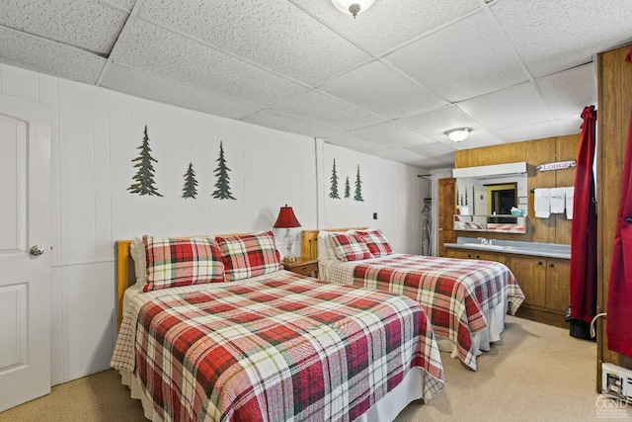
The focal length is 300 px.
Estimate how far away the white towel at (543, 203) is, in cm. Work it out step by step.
Edges: (542, 188), (542, 218)
Actual size ≈ 39.7 cm
Apparent size = 218 − 188 = 30 px
Depth = focal length × actual size / apparent size = 300 × 39.7 / 30 = 397.0 cm
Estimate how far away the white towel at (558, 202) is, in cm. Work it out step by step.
Edges: (557, 187), (557, 214)
Actual size ≈ 33.2 cm
Apparent size = 214 − 187 = 27 px
Depth = focal length × actual size / apparent size = 300 × 33.2 / 27 = 368.9 cm
